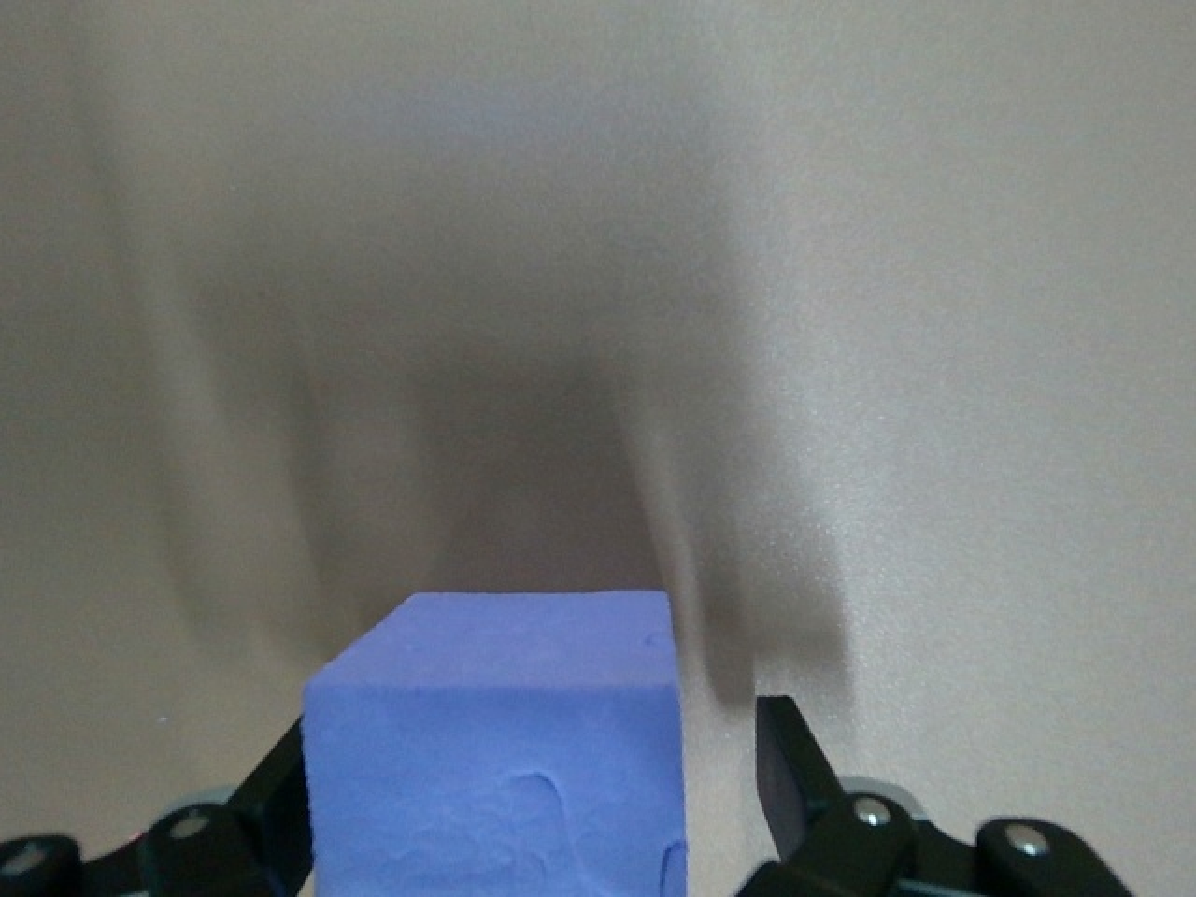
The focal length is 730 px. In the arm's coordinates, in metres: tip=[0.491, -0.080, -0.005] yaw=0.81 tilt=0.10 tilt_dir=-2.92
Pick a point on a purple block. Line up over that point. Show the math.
Purple block: at (492, 739)
Going straight down, the gripper lands at: (555, 714)
Offset right in the picture ~ -0.002 m
Offset up in the picture ~ 0.020 m (measured parallel to the ground, though from here the point appears below the landing spot)
Picture right, in the arm's axes = (cos(yaw), sin(yaw)) = (cos(0.81), sin(0.81)) = (0.689, 0.724)
Picture up, in the arm's axes = (-sin(yaw), cos(yaw)) = (-0.724, 0.689)
Move = offset right * picture right + offset up * picture up = -0.002 * (0.689, 0.724) + 0.020 * (-0.724, 0.689) = (-0.016, 0.012) m
Target = tip + move = (0.491, -0.080) + (-0.016, 0.012) = (0.475, -0.068) m
Distance to move = sqrt((-0.016)**2 + 0.012**2) = 0.02000 m
Already lined up (within 0.02 m)? 0.02000 >= 0.02, so no
